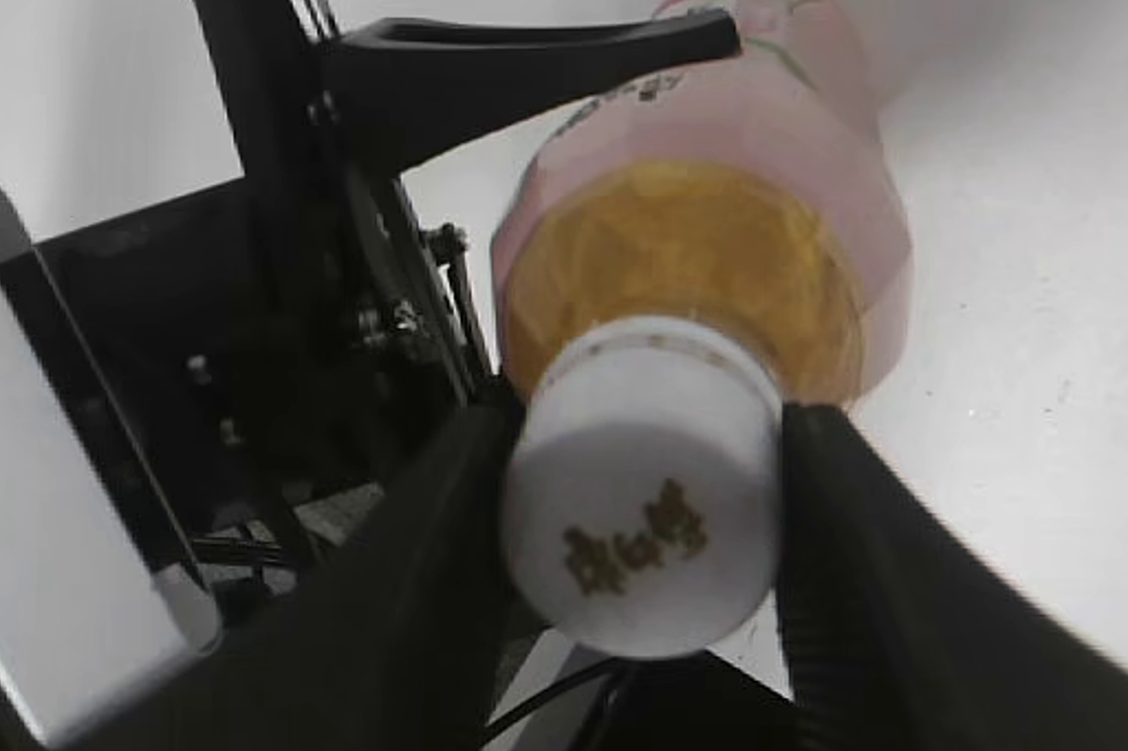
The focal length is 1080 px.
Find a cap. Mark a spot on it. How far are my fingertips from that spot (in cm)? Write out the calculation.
Where the fingertips would meet: pixel (647, 487), depth ≈ 12.1 cm
Cap: pixel (644, 485), depth ≈ 10.9 cm
Forward = object depth − fingertip depth = 10.9 − 12.1 = -1.2 cm
Right of the fingertips ≈ 0.0 cm
Down from the fingertips ≈ -0.3 cm
Distance = √(forward² + right² + down²) = √((-1.2)² + 0.0² + (-0.3)²) = 1.2 cm
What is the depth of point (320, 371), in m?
0.194
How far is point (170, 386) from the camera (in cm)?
18.7
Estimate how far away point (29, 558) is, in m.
0.138
